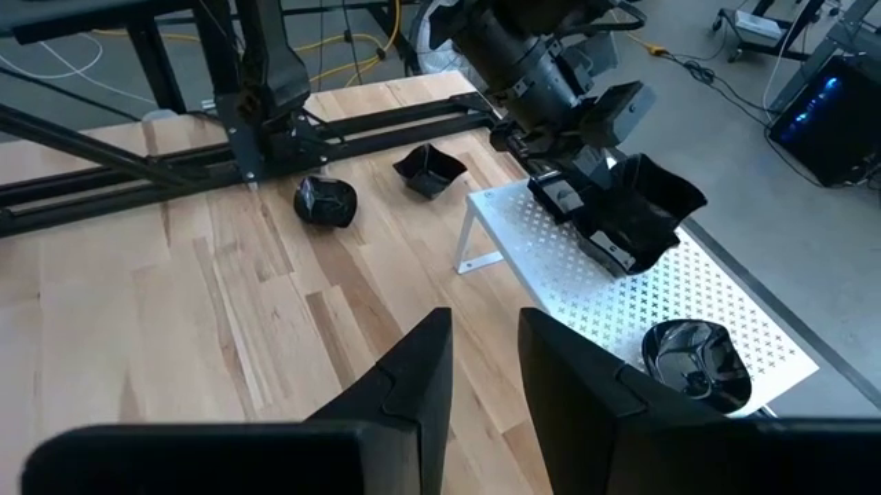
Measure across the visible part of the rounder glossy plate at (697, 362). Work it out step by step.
Real size: about 9.4 cm
Edges: (645, 332), (752, 383)
Size in pixels = sqrt((752 - 645)^2 + (383 - 332)^2) = 119 px
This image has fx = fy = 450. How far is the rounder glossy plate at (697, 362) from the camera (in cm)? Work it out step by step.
Distance = focal length * real size / size in pixels = 450 * 9.4 / 119 = 35.5 cm
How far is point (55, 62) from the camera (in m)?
2.19
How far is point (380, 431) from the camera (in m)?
0.04
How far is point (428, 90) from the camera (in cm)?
86.6
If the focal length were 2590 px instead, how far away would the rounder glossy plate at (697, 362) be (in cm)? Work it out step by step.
Distance = focal length * real size / size in pixels = 2590 * 9.4 / 119 = 204.6 cm
